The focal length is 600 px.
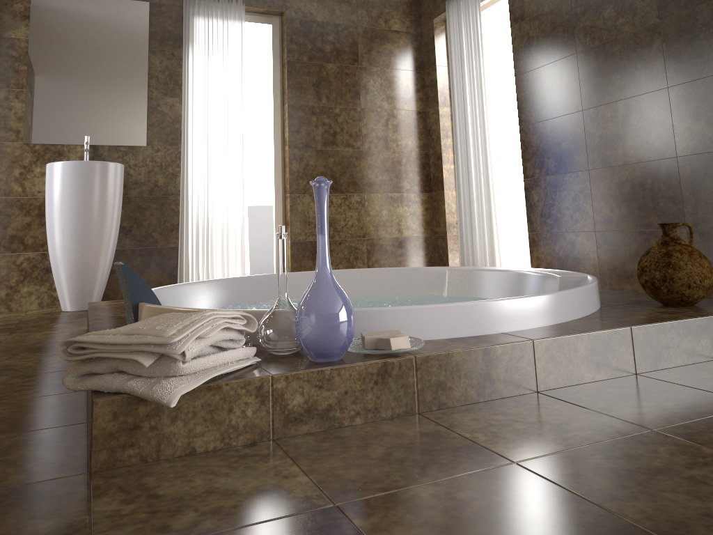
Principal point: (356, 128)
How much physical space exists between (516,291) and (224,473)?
1.92 meters

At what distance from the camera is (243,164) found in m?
4.49

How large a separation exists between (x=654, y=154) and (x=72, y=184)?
3318mm

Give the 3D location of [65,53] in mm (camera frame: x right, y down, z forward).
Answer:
(-2006, -522, 4152)

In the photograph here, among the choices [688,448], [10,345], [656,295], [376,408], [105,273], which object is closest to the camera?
[688,448]

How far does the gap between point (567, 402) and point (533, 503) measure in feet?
1.82

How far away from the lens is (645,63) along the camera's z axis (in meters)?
3.21

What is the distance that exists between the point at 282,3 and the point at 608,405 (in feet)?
13.4

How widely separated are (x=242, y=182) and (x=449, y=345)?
125 inches

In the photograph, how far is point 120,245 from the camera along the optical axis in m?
4.09

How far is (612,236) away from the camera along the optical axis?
336cm

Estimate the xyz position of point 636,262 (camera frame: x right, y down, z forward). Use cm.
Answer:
(150, 71, 321)

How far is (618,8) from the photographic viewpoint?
133 inches

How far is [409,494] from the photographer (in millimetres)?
926

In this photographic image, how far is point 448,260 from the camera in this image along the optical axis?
4.88 m

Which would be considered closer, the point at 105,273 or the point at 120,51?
the point at 105,273

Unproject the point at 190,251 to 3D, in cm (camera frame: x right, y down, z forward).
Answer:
(-117, 86, 423)

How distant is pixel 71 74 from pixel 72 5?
1.65 ft

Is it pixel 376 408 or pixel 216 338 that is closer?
pixel 216 338

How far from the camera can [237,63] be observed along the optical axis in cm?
464

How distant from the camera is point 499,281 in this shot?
2.81 metres

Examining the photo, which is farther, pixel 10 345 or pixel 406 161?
pixel 406 161

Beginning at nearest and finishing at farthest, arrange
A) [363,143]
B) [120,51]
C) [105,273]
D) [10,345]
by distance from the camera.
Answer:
[10,345] < [105,273] < [120,51] < [363,143]
